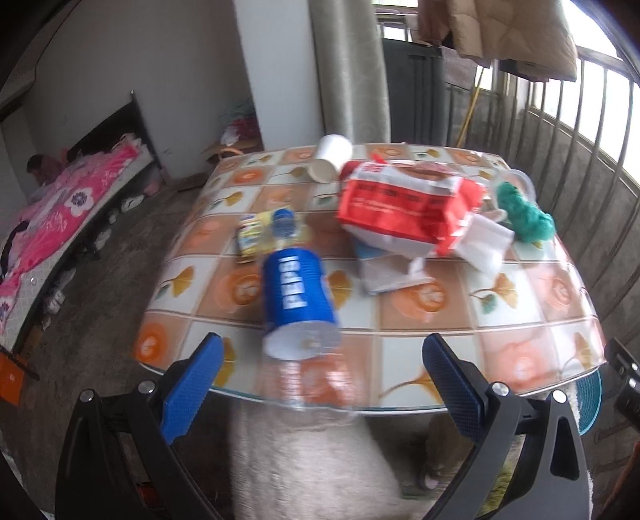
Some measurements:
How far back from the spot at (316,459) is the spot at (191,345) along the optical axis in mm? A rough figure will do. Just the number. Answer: 46
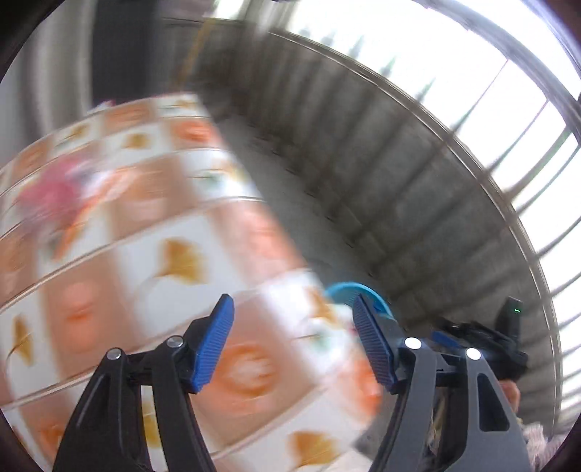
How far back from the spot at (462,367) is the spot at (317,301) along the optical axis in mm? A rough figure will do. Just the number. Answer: 148
